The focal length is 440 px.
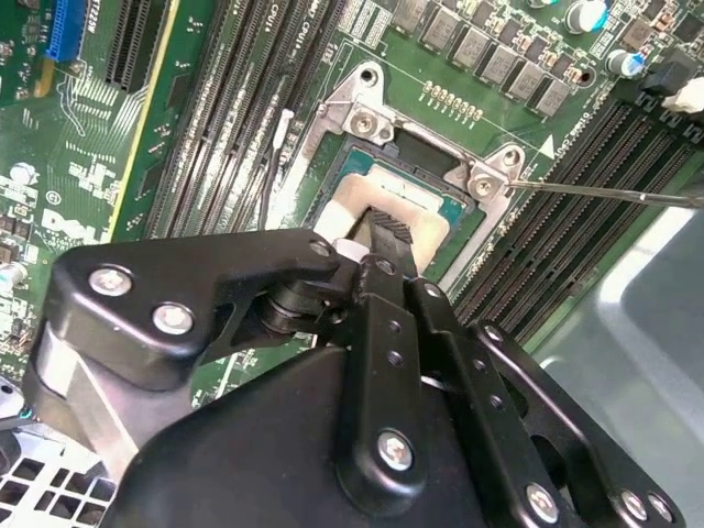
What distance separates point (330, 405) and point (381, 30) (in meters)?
0.11

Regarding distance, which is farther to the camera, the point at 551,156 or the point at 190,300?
the point at 551,156

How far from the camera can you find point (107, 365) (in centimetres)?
6.7

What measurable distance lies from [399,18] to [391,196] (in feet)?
0.18

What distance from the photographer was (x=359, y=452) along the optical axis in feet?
0.20

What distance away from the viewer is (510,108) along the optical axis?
14.3cm

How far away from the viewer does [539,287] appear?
0.576 feet

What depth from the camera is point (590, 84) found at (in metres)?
0.14

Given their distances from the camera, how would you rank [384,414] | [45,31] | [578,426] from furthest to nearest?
[45,31]
[578,426]
[384,414]

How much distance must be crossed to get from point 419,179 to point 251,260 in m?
0.08

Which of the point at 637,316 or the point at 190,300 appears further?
the point at 637,316

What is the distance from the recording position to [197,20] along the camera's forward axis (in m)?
0.12

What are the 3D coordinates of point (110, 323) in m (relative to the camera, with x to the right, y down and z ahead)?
(-0.036, 0.009, 0.064)

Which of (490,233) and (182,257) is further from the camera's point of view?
(490,233)

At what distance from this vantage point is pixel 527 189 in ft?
0.52

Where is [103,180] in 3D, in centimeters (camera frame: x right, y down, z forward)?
(-8.8, -2.9, 15.5)

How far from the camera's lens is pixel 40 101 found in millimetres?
141

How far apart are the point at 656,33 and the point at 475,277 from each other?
0.10 m

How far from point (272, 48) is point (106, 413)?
11.3 cm

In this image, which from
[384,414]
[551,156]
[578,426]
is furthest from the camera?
[551,156]

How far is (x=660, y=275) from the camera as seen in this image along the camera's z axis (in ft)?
0.52

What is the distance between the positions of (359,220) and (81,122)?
0.10m

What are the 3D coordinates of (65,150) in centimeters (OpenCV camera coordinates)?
(-9.9, -3.8, 14.9)
